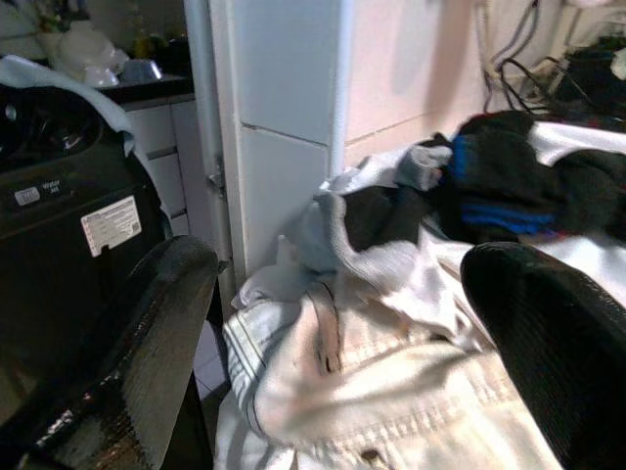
how wide the white sticker near [111, 225] is?
Answer: Around 0.060 m
